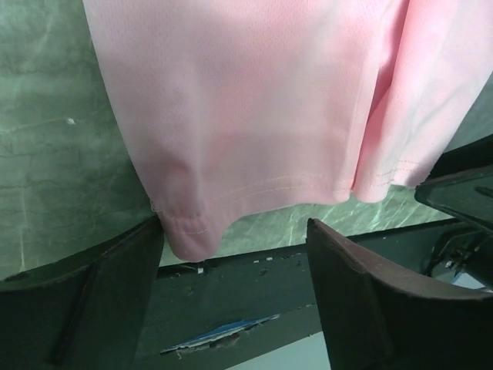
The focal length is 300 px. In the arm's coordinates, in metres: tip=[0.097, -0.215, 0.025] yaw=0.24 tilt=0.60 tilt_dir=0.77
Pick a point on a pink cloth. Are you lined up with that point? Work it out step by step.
Pink cloth: pixel (256, 105)
Where the gripper would land if lowered vertically: (221, 208)
Error right in the image ≈ 0.021 m
Error up in the image ≈ 0.052 m
Image right, in the arm's axes = (cos(yaw), sin(yaw)) = (cos(0.24), sin(0.24)) = (0.971, 0.238)
Image up, in the arm's axes = (-sin(yaw), cos(yaw)) = (-0.238, 0.971)
Move = error right · image right + error up · image up = 0.021 · (0.971, 0.238) + 0.052 · (-0.238, 0.971) = (0.008, 0.055) m
Target = tip + move = (0.097, -0.215) + (0.008, 0.055) = (0.105, -0.160) m
Length of the move = √(0.008² + 0.055²) = 0.056 m
Lined up (within 0.02 m)? 0.056 ≥ 0.02, so no
